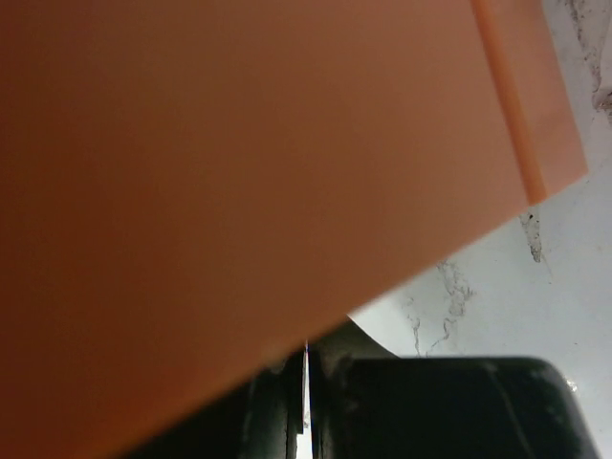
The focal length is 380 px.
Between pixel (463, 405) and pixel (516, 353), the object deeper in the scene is pixel (516, 353).
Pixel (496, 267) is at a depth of 13.2 cm.
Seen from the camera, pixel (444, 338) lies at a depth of 15.1 cm.
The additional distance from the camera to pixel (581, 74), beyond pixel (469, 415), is 7.6 cm.
